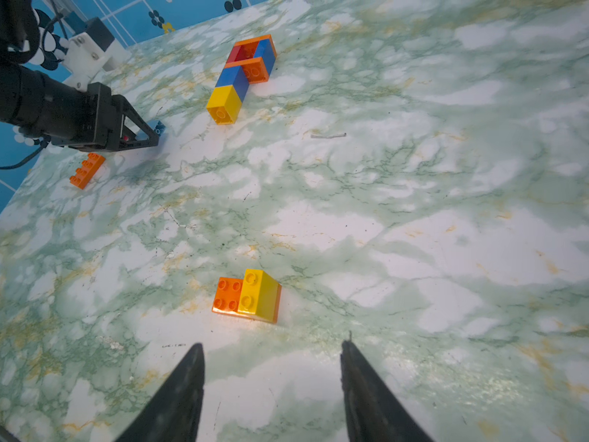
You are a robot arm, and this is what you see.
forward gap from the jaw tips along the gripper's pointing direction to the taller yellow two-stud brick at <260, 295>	83 mm
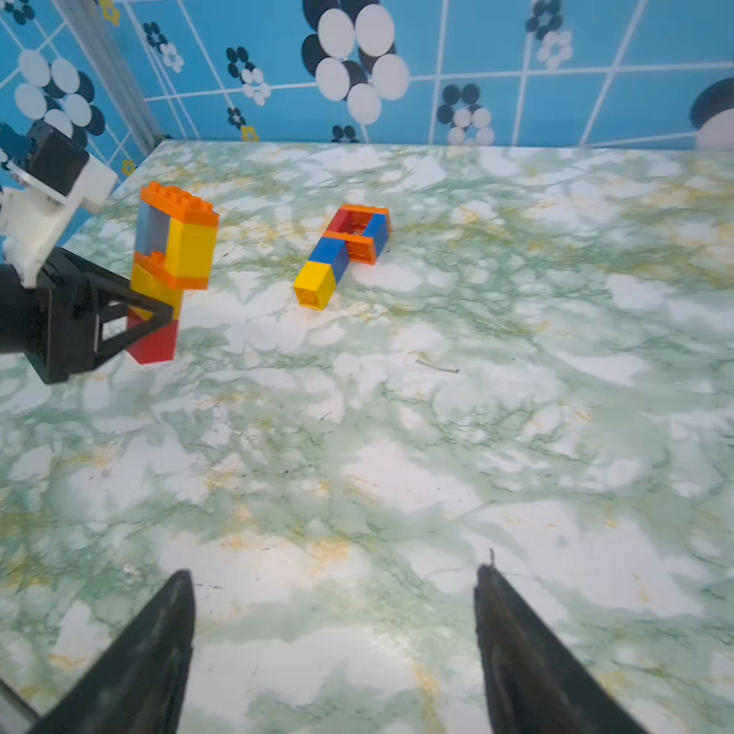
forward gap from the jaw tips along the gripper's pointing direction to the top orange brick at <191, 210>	250 mm
